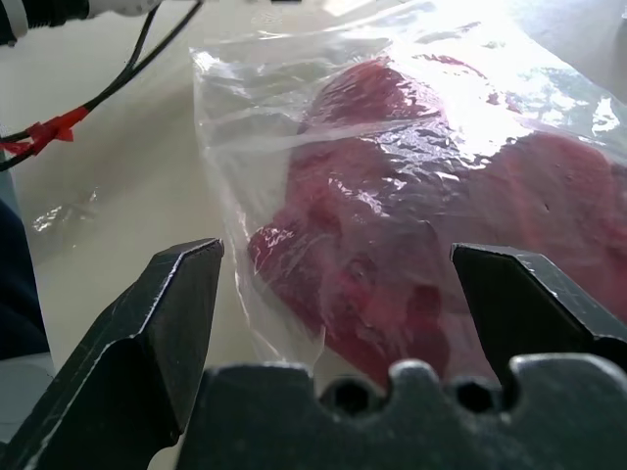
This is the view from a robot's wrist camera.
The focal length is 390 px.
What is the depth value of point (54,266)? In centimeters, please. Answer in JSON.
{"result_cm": 21.7}
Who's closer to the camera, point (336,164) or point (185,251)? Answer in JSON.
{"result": "point (185,251)"}
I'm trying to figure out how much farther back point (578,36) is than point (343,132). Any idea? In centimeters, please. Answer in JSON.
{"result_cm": 9.5}
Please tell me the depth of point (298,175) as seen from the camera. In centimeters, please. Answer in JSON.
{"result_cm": 16.2}
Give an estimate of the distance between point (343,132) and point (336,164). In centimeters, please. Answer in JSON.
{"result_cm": 1.9}
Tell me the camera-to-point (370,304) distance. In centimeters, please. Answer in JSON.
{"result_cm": 12.1}
